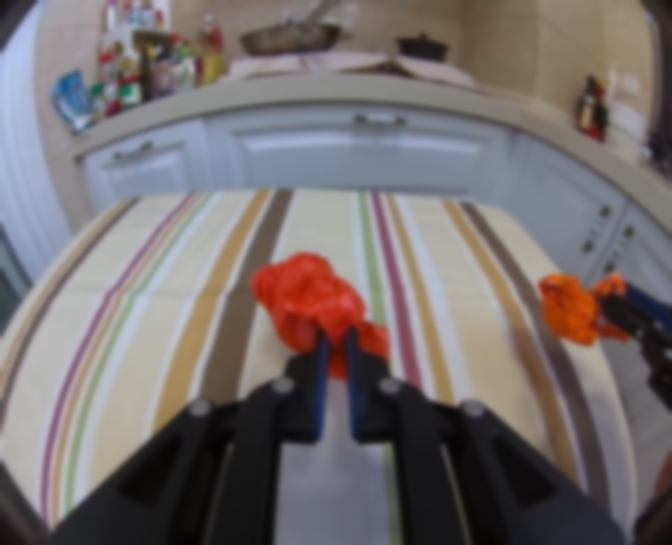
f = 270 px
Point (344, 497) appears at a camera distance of 11.5 centimetres.
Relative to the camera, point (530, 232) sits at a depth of 59.2 centimetres.
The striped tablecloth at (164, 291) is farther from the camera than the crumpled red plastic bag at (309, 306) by 11.4 centimetres.
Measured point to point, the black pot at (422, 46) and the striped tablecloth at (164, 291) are 93.0 centimetres apart.
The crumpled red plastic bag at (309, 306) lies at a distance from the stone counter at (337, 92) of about 52.2 centimetres.
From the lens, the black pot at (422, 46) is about 58.9 centimetres away.
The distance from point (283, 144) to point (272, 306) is 52.6 centimetres.
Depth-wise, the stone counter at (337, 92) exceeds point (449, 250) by 17.7 centimetres.
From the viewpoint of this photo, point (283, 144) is 54.9 centimetres away.
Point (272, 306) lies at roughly 13.0 centimetres from the camera.
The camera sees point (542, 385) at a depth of 15.8 centimetres.
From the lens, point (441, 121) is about 54.0 centimetres away.
